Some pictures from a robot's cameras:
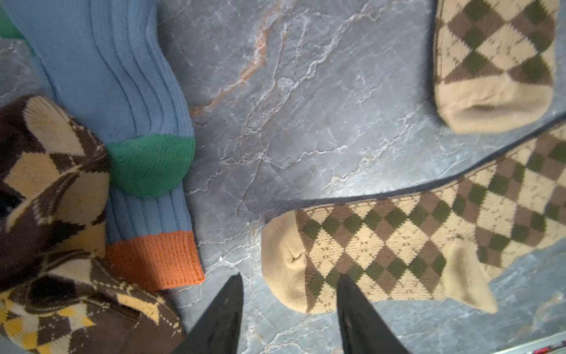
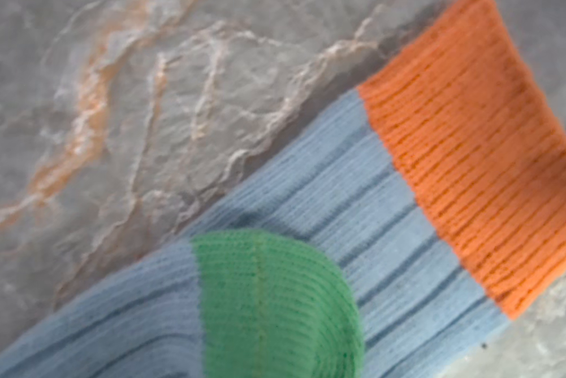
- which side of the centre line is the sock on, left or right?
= right
